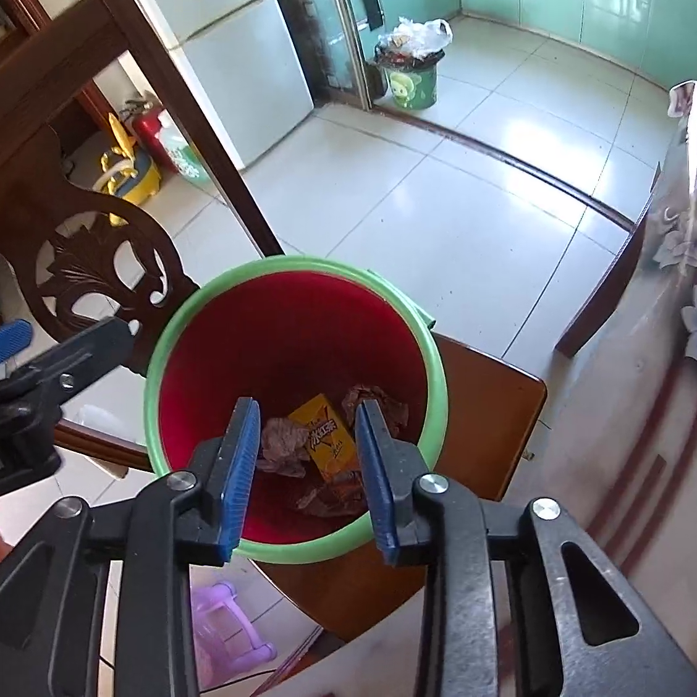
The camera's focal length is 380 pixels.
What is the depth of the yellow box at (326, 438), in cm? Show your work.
Real size ≈ 5.4 cm
Opposite edges: (307, 449), (346, 428)
Size in the image = sqrt((346 - 307)^2 + (449 - 428)^2) = 44 px
Depth = focal length * real size / size in the image = 380 * 5.4 / 44 = 46.6 cm
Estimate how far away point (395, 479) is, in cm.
8.1
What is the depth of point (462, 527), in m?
0.063
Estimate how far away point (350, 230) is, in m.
1.167
